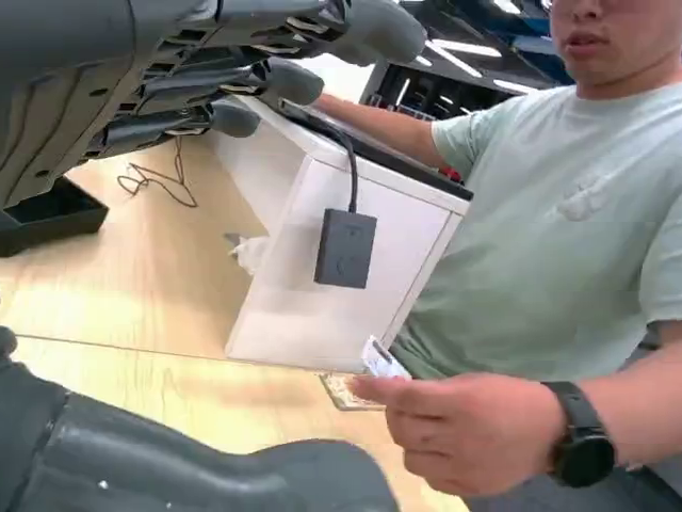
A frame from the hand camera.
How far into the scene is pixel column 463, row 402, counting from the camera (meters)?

~0.300 meters

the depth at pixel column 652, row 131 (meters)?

~0.554 meters

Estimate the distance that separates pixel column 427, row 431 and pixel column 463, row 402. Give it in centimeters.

~3.1 centimeters

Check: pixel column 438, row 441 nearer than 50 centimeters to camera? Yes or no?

yes

